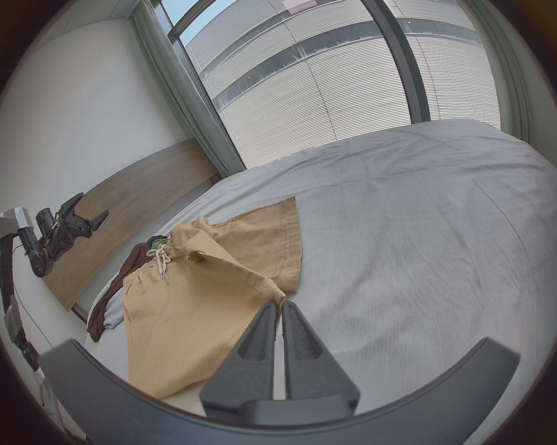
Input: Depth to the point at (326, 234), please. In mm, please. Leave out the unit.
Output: 211
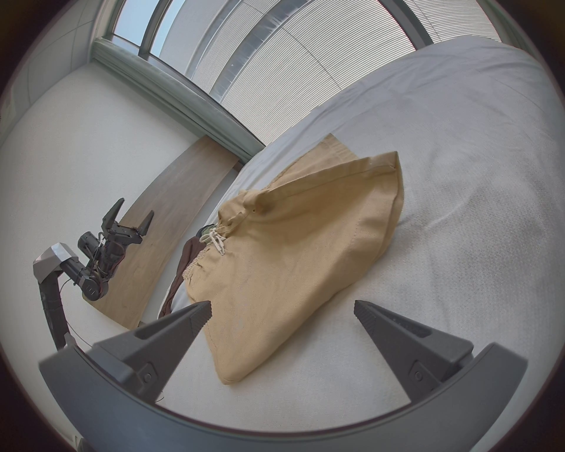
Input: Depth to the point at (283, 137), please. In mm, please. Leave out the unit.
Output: 826
